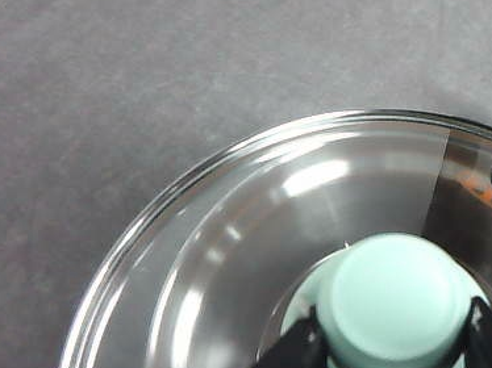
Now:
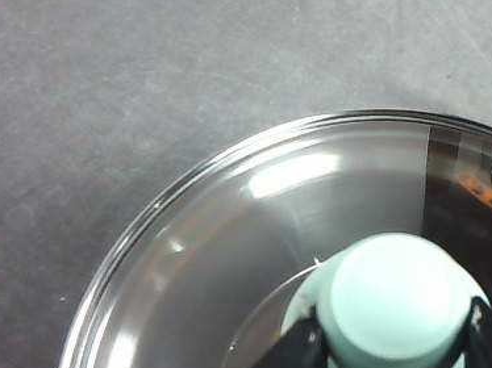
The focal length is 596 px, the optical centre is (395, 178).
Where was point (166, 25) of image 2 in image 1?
[232, 31]
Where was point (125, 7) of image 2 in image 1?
[198, 14]
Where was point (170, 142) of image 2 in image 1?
[232, 135]
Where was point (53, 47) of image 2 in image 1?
[136, 50]
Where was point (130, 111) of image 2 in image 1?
[200, 107]
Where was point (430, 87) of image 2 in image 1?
[465, 89]
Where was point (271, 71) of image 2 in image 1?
[322, 73]
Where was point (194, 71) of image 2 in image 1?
[254, 72]
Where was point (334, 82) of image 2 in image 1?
[378, 83]
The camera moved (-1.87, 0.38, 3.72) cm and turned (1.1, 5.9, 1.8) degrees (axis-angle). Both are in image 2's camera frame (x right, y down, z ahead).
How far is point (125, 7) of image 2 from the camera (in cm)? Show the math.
Match in image 1: (198, 14)
Lens distortion: small
Corrected for the turn = (198, 14) rotated by (-1.1, -5.9, -1.8) degrees = (123, 27)
Parallax in y = 27 − 7 = 20 px
Pixels from centre = 27 − 178 = -151 px
Depth = (focal length × move down − pixels from centre × move ahead) ÷ parallax = (596 × 0.38 − (-151) × 3.72) ÷ 20 = (226.48 − (-561.72)) ÷ 20 = 788.2 ÷ 20 = 39.4 cm
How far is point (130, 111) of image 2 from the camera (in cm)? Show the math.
Match in image 1: (200, 107)
Lens distortion: small
Corrected for the turn = (200, 107) rotated by (-1.1, -5.9, -1.8) degrees = (128, 123)
Parallax in y = 123 − 111 = 12 px
Pixels from centre = 123 − 178 = -55 px
Depth = (focal length × move down − pixels from centre × move ahead) ÷ parallax = (596 × 0.38 − (-55) × 3.72) ÷ 12 = (226.48 − (-204.6)) ÷ 12 = 431.08 ÷ 12 = 35.9 cm
